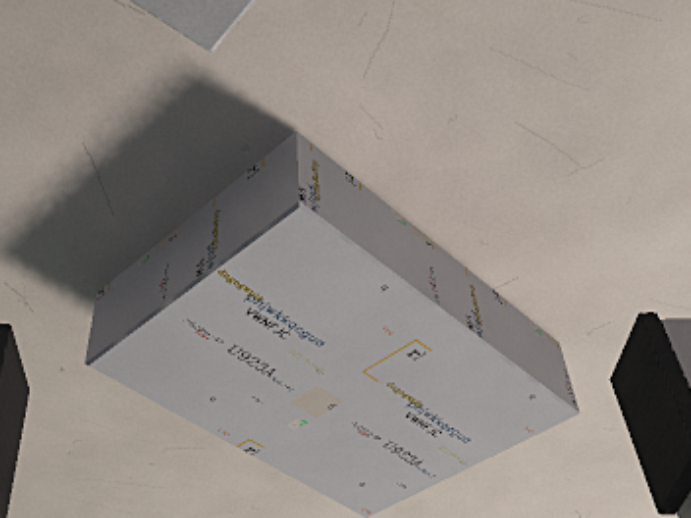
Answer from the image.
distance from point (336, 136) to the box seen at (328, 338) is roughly 5.1 centimeters
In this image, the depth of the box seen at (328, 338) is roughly 23.7 centimeters.
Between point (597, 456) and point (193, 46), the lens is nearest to point (193, 46).
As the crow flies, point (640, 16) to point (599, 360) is 11.8 centimeters.
